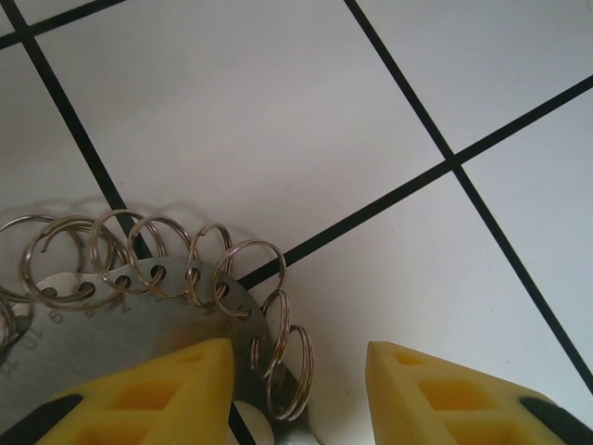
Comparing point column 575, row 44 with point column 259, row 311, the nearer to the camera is point column 259, row 311.
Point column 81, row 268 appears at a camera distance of 10.3 centimeters.
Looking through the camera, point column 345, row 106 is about 12.0 centimeters away.
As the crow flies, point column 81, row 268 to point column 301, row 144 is 7.5 centimeters.
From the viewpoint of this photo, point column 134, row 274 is 10.4 centimeters away.
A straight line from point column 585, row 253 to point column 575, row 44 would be 7.8 centimeters long.
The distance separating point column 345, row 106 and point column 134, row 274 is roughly 8.4 centimeters.
